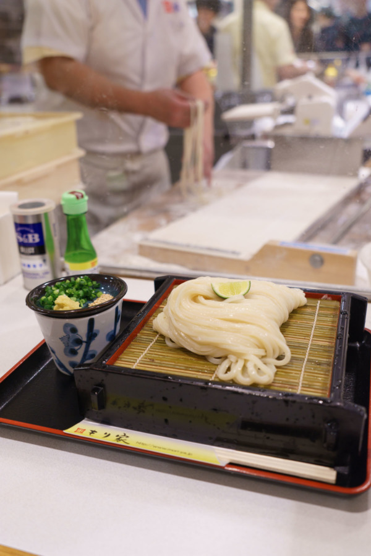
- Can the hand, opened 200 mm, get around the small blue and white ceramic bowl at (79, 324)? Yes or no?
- Yes.
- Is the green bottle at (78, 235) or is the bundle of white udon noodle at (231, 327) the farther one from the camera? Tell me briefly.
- I think the green bottle.
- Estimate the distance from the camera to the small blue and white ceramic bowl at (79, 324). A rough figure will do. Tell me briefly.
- Somewhere near 670 mm.
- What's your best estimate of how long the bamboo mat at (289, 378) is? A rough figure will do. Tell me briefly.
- It comes to about 186 mm.
